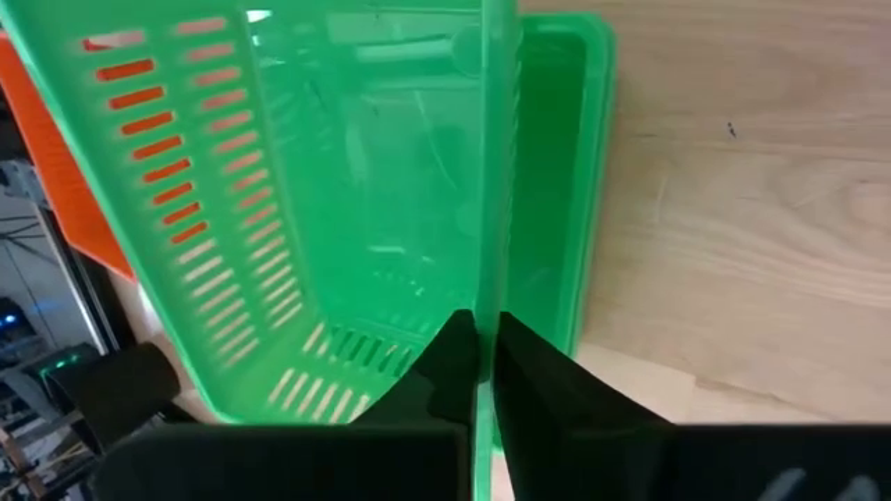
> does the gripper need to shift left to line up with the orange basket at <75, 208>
Yes.
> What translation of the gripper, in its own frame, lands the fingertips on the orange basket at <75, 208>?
Left 30.3 cm, down 3.0 cm and forward 24.3 cm.
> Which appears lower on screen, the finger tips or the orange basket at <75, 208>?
The finger tips.
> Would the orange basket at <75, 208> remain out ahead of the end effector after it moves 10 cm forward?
Yes.
